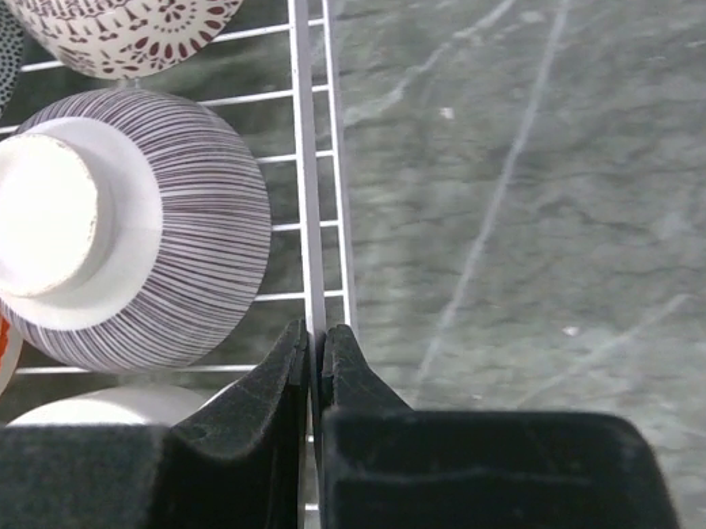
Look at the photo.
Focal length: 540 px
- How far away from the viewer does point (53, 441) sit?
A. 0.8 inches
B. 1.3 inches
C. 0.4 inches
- B
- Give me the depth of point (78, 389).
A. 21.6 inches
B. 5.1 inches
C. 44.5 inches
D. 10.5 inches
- D
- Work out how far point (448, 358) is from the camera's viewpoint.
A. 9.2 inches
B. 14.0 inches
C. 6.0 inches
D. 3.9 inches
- A
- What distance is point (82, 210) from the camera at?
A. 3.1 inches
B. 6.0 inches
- B
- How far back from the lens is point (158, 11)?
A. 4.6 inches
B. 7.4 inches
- B
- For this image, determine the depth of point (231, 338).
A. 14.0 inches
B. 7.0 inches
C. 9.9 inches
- C
